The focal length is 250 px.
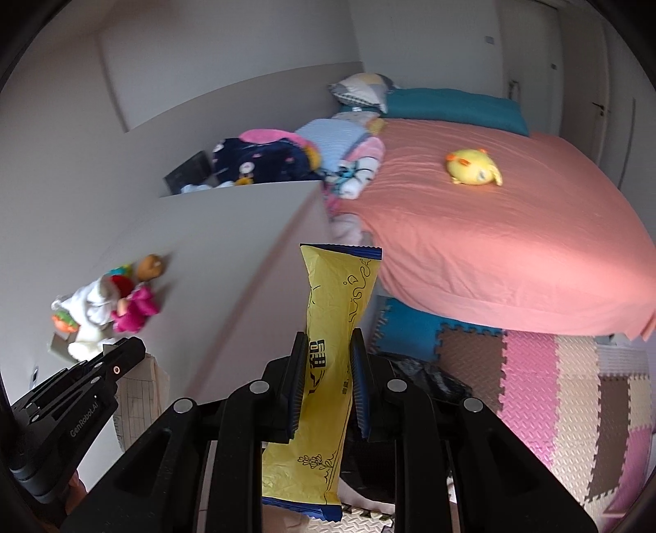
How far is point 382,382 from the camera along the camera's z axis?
0.081m

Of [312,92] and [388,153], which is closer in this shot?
[388,153]

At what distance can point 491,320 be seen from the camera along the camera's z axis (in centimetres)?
80.7

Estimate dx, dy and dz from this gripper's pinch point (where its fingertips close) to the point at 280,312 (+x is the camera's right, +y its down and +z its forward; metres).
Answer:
(-0.063, 0.010, 0.191)

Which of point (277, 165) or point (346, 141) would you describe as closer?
point (277, 165)

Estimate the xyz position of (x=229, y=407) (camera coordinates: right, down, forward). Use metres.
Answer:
(-0.029, 0.039, 0.064)

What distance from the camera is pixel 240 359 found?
24.7 cm

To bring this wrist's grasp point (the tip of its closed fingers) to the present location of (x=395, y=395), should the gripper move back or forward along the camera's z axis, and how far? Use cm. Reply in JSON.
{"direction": "back", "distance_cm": 5.8}

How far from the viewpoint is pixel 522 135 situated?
115.1 centimetres

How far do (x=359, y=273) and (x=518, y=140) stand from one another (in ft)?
5.708

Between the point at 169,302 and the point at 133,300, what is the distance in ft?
0.155

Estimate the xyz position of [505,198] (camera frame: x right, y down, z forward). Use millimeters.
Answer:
(627, -276, 702)

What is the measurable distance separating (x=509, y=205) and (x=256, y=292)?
85.1 centimetres

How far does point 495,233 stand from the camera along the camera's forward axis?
62.5 centimetres

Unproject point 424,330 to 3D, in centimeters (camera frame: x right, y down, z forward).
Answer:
(39.1, 22.1, 95.8)

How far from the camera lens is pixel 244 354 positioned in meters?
0.254

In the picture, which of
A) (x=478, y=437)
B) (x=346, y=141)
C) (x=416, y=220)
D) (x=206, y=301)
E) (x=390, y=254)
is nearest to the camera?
(x=478, y=437)

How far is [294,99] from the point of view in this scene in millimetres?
1055

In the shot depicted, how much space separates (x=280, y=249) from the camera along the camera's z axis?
0.985ft

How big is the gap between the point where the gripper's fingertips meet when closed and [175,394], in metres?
0.162

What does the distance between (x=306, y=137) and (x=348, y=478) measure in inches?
43.36

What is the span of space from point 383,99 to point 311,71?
561 mm

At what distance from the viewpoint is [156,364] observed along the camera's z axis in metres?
0.148

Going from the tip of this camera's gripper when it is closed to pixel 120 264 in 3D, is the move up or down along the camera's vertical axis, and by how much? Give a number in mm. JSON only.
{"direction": "up", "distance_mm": 59}

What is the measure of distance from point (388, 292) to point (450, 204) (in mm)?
385

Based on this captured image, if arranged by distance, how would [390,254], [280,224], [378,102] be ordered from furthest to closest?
[378,102] → [390,254] → [280,224]

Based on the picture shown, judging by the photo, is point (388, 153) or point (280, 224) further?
point (388, 153)
